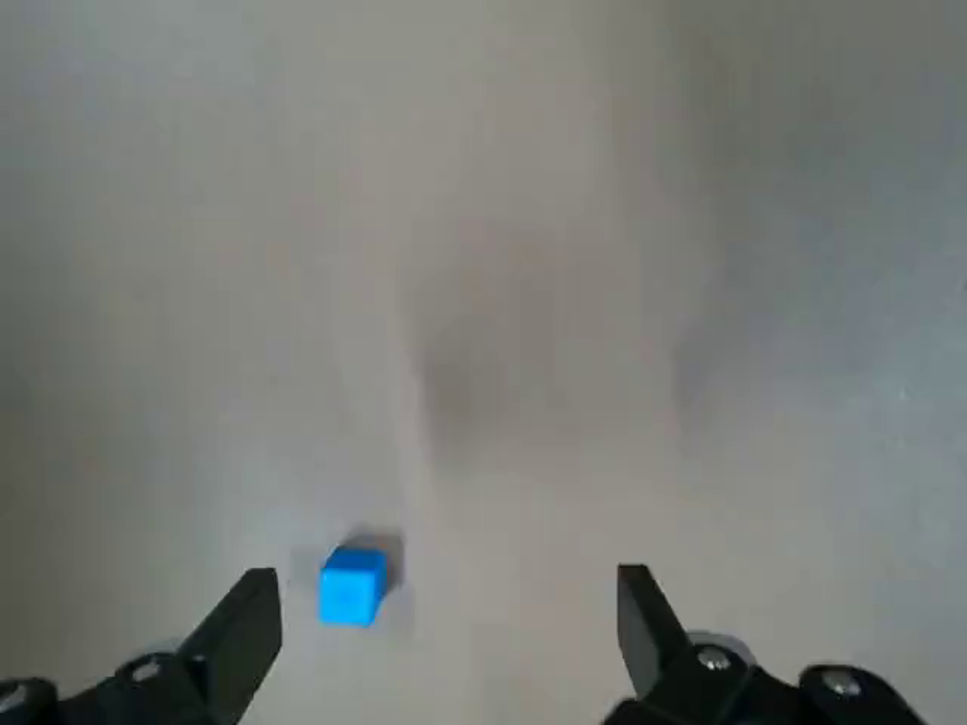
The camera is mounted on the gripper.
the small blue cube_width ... 22 millimetres
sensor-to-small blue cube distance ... 207 millimetres
